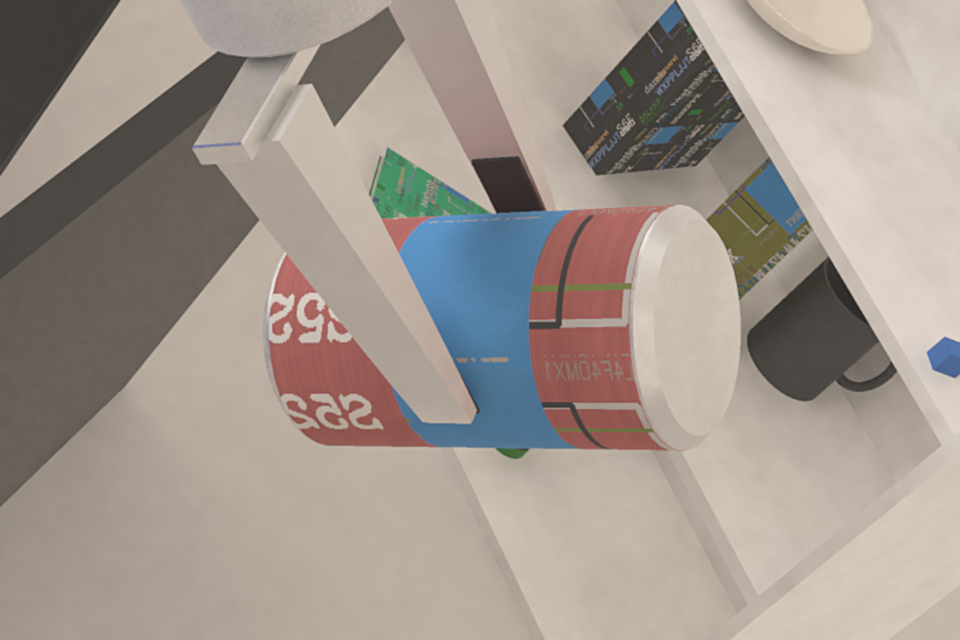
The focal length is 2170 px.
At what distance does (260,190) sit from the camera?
1.699 ft

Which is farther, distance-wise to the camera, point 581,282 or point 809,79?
point 809,79

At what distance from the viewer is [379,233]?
0.538 metres

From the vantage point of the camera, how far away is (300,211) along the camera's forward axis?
520 mm

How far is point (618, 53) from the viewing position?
7.496 ft

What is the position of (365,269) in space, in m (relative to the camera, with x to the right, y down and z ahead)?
(-0.028, -0.012, 0.533)

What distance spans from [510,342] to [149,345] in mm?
1266

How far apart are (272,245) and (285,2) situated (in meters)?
1.679

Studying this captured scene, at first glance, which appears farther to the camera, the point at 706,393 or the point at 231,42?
the point at 706,393

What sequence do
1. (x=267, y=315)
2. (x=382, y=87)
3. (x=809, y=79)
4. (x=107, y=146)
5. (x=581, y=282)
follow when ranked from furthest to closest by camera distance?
(x=382, y=87) → (x=809, y=79) → (x=107, y=146) → (x=267, y=315) → (x=581, y=282)

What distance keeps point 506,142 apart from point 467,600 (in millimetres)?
1445

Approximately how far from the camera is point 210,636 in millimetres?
1806

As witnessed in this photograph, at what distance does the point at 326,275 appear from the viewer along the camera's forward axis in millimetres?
541

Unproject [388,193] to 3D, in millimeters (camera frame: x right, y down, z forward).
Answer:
(-97, -133, 2289)

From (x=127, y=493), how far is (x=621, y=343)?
4.412 feet

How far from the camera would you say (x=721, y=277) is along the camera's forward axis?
0.596 m

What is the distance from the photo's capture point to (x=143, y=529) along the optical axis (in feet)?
6.024
